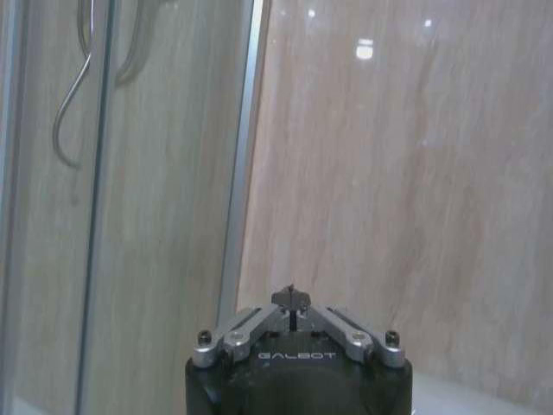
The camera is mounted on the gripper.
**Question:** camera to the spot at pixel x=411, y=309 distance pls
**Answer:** about 59.7 centimetres

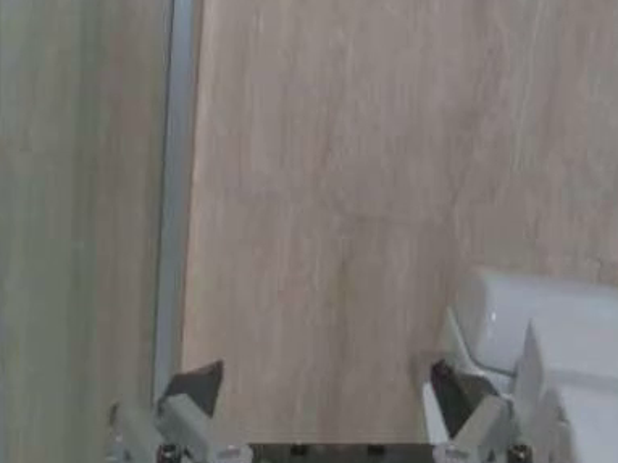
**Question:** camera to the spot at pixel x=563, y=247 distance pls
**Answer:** about 71.5 centimetres

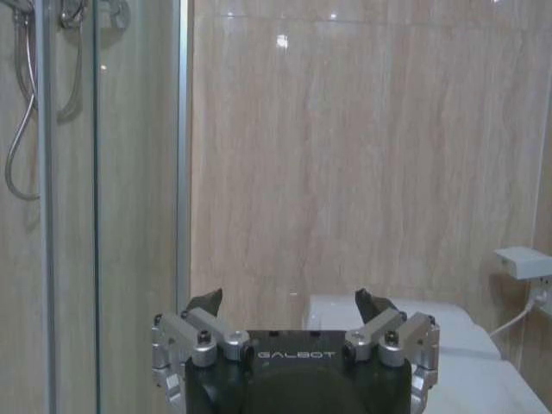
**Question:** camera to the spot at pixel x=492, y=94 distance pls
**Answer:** about 81.9 centimetres

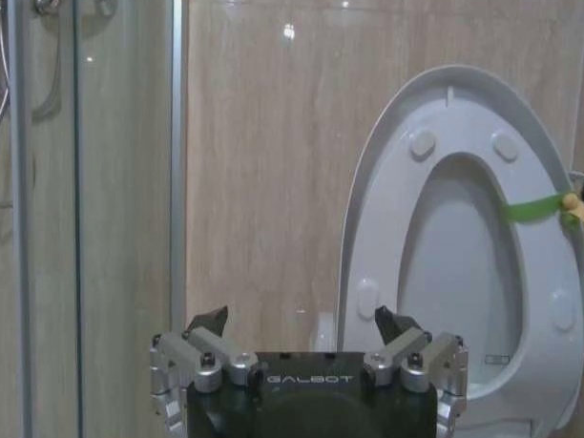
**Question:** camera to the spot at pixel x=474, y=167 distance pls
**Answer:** about 54.9 centimetres

